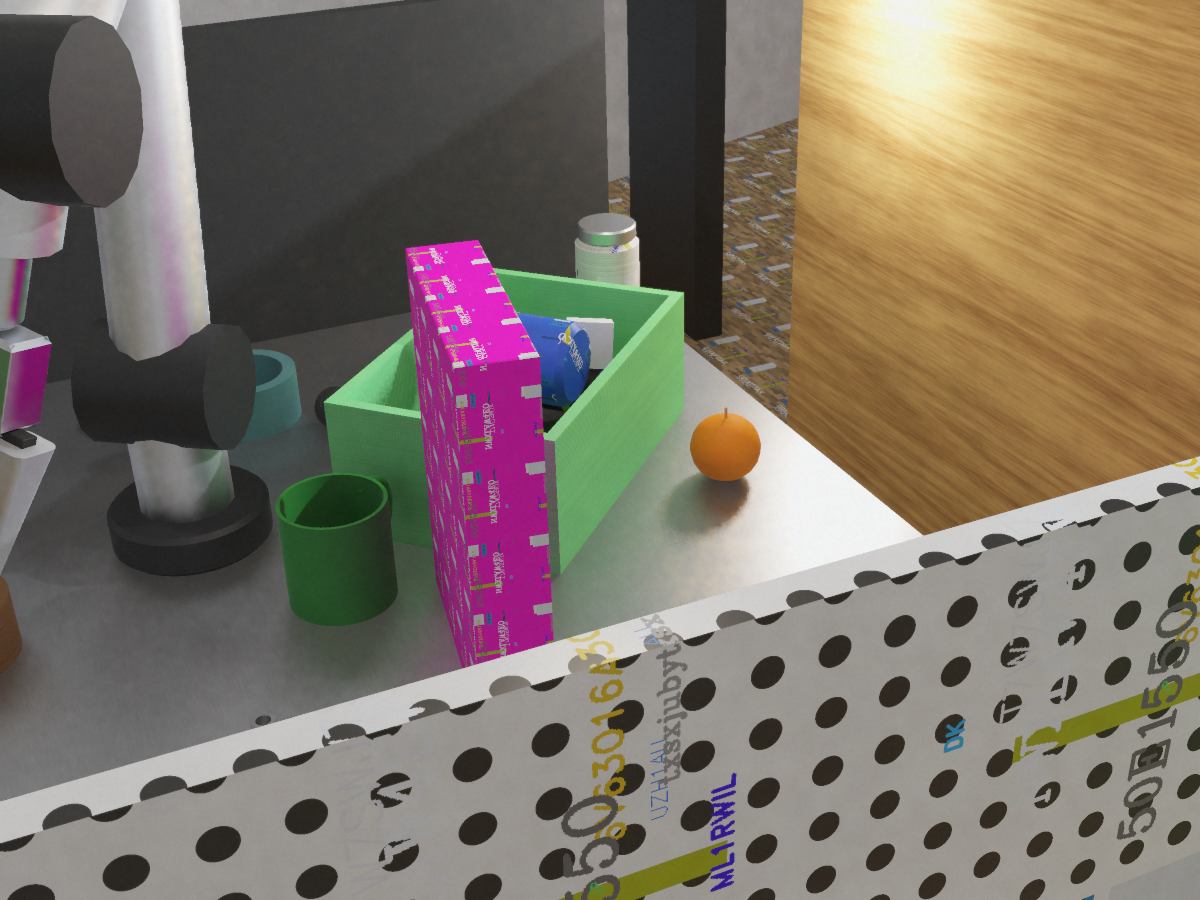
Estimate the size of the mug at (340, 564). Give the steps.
True size ~ 11.9 cm
Endpoints: (330, 474), (348, 624)
Size in pixels = sqrt((348 - 330)**2 + (624 - 474)**2) = 151 px
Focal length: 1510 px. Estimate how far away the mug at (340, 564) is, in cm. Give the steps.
Distance = focal length * true size / size in pixels = 1510 * 11.9 / 151 = 119.0 cm
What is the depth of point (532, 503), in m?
0.937
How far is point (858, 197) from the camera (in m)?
1.697
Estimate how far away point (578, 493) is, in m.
1.197
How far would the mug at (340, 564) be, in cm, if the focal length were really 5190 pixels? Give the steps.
Distance = focal length * true size / size in pixels = 5190 * 11.9 / 151 = 409.0 cm
